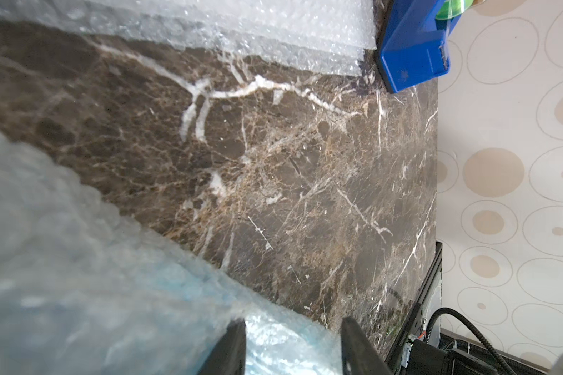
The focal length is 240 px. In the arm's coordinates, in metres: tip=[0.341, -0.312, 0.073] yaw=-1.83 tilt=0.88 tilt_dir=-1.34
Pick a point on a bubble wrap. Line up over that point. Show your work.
Bubble wrap: at (303, 23)
Where the gripper would land: (208, 278)
Gap right in the picture: about 0.073 m
Gap up in the picture: about 0.157 m
Picture right, in the arm's axes = (cos(yaw), sin(yaw)) = (cos(-1.83), sin(-1.83)) = (-0.256, -0.967)
Picture up, in the arm's axes = (-sin(yaw), cos(yaw)) = (0.967, -0.256)
Move = gap right * picture right + gap up * picture up = 0.073 * (-0.256, -0.967) + 0.157 * (0.967, -0.256) = (0.133, -0.111) m
Target = tip + move = (0.341, -0.312) + (0.133, -0.111) = (0.474, -0.423) m
Distance to move = sqrt(0.133^2 + (-0.111)^2) = 0.173 m
Lined up to begin with (within 0.02 m)? 0.173 >= 0.02, so no
